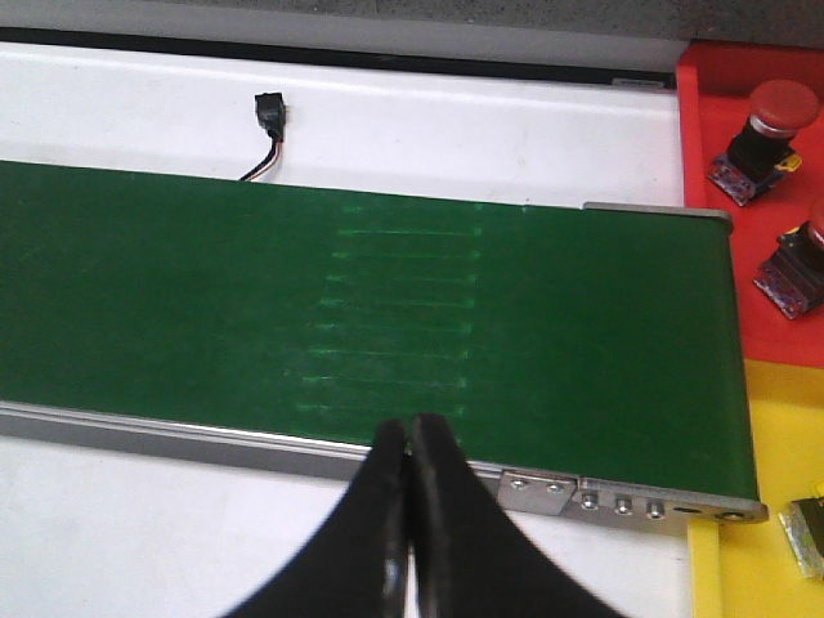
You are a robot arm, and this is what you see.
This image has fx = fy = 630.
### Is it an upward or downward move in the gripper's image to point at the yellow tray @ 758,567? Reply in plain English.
Per the wrist feed, pointing the jaws at the yellow tray @ 758,567 needs a move down.

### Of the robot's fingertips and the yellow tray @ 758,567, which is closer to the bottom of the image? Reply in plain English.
The yellow tray @ 758,567 is closer to the bottom edge than the robot's fingertips.

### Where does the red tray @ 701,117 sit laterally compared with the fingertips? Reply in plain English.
The side-to-side move that centers the gripper on the red tray @ 701,117 is 0.207 m right.

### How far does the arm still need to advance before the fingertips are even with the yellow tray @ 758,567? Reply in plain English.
For the fingertips to be even with the yellow tray @ 758,567, the arm must advance 0.154 m.

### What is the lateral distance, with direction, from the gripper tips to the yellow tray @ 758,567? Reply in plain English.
To line the gripper up with the yellow tray @ 758,567, it needs to move 0.171 m right.

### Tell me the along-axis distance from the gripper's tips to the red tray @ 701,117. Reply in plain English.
The approach depth from the fingertips to the red tray @ 701,117 is about 0.383 m.

